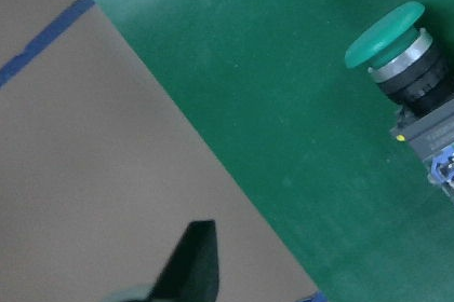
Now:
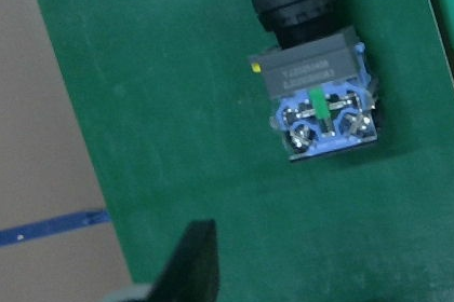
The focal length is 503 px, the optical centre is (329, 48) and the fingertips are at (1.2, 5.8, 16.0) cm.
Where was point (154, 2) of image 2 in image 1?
[289, 102]
